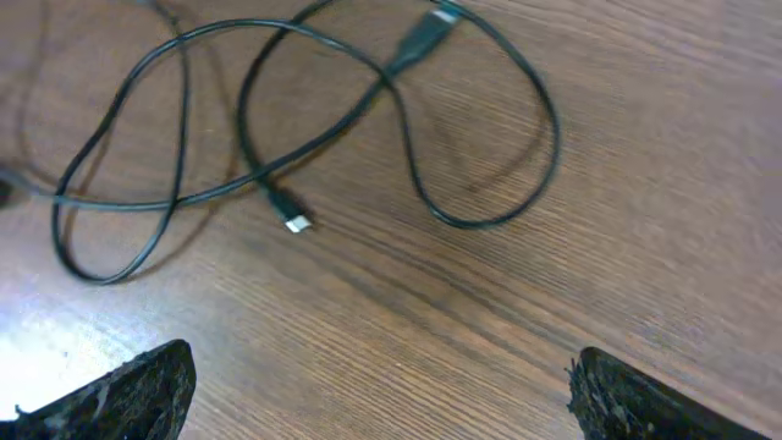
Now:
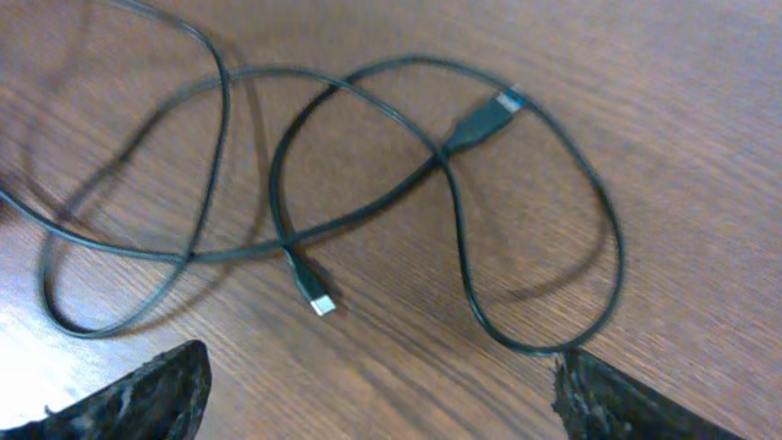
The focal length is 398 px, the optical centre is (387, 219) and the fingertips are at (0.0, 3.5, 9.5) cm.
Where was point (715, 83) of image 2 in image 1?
out of view
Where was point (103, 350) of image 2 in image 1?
[122, 292]
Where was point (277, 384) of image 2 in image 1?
[270, 296]
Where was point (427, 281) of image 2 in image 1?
[387, 189]
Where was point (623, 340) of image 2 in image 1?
[568, 212]
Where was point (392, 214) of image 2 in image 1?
[350, 136]
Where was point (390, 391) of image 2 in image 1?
[365, 286]
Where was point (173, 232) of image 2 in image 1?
[160, 185]
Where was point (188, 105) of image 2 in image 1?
[154, 71]
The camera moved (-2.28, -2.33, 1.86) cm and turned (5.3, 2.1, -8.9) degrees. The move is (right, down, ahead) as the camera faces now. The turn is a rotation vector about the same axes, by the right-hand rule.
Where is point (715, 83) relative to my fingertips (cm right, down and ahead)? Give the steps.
Same point in image 1: out of view, so can't triangulate
Estimated depth ≈ 20.0 cm
Right of the camera ≈ 16.7 cm
Down from the camera ≈ -6.9 cm
Offset = (right, down, depth) - fingertips = (16.7, -6.9, 20.0) - (0.0, 3.5, 9.5) = (16.7, -10.4, 10.5) cm
Between the fingers? no
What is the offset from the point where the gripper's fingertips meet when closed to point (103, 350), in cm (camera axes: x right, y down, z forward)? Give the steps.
Same point in image 1: (122, 292)
Lens distortion: small
Without the rotation = (122, 292) rotated by (-5.3, -2.1, 8.9) degrees = (84, 288)
Disparity in y = 288 - 350 = -62 px
Pixels from centre = 288 - 219 = 69 px
Depth = (focal length * move down - pixels from centre * move ahead) / disparity = (398 * (-2.33) - 69 * 1.86) / (-62) = (-927.34 - 128.34) / (-62) = -1055.68 / (-62) = 17.0 cm
Right of the camera ≈ -12.3 cm
Down from the camera ≈ 5.7 cm
Offset = (right, down, depth) - fingertips = (-12.3, 5.7, 17.0) - (0.0, 3.5, 9.5) = (-12.3, 2.2, 7.5) cm
Between the fingers? no
